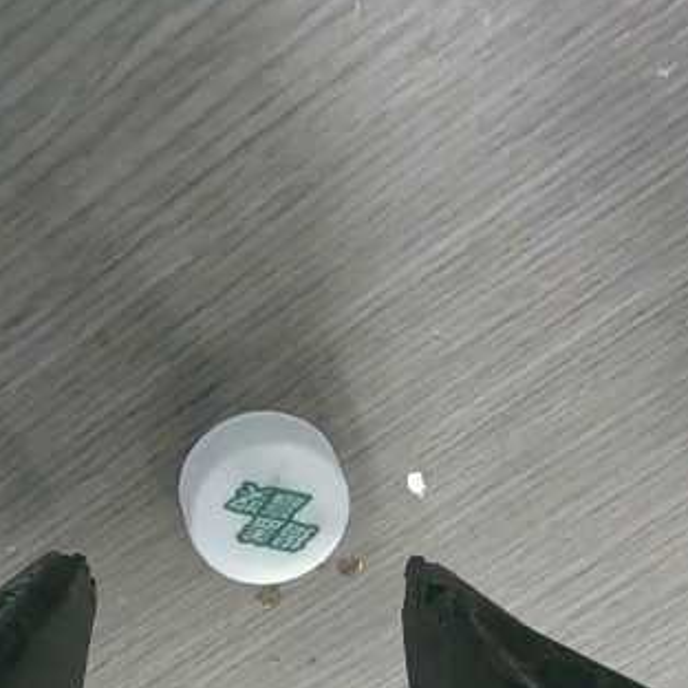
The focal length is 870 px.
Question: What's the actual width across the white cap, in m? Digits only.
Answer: 0.029

